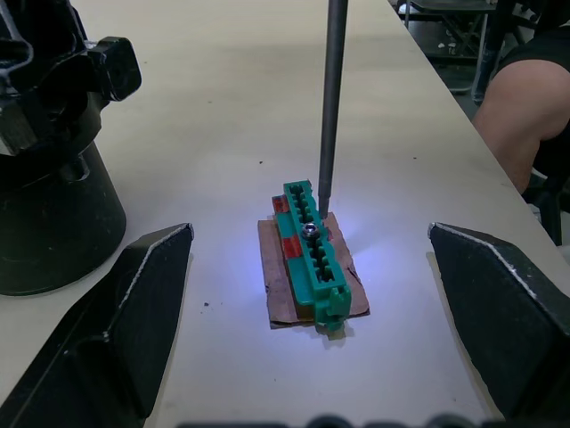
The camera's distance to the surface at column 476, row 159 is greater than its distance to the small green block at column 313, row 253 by 6 centimeters.
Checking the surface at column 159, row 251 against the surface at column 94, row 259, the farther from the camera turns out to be the surface at column 94, row 259.
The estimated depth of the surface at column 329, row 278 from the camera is 9 centimeters.
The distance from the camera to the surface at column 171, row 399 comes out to 8 centimeters.
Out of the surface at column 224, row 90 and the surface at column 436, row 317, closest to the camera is the surface at column 436, row 317.
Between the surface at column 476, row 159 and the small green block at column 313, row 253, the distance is 10 centimeters.
